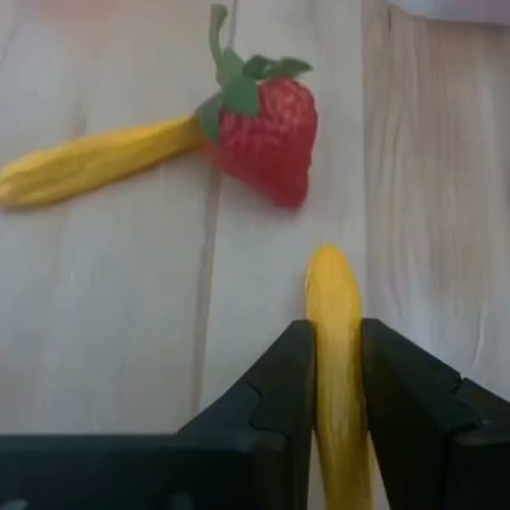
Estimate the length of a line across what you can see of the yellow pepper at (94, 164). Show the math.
Actual size: about 1.4 cm
Endpoints: (85, 136), (101, 186)
Size in pixels = sqrt((101 - 85)^2 + (186 - 136)^2) = 52 px
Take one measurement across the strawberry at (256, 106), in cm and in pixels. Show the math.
Actual size: about 2.8 cm
Endpoints: (209, 99), (317, 115)
Size in pixels = sqrt((317 - 209)^2 + (115 - 99)^2) = 109 px
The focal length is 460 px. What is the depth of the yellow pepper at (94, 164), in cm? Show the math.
Depth = focal length * actual size / size in pixels = 460 * 1.4 / 52 = 12.4 cm
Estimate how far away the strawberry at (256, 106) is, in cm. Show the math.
Depth = focal length * actual size / size in pixels = 460 * 2.8 / 109 = 11.8 cm
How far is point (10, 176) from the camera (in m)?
0.126
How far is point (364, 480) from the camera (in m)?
0.091
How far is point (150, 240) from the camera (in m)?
0.132
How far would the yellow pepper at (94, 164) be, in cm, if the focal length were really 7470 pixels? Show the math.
Depth = focal length * actual size / size in pixels = 7470 * 1.4 / 52 = 201.1 cm
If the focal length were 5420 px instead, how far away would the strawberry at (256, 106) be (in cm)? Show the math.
Depth = focal length * actual size / size in pixels = 5420 * 2.8 / 109 = 139.2 cm
